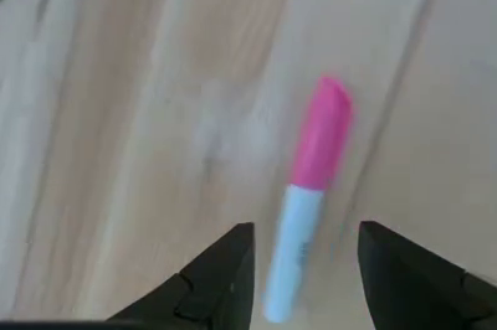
How far are the gripper fingertips from the slim pink-capped white marker at 307,194 (millimetres)? Format: JSON -> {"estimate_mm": 34}
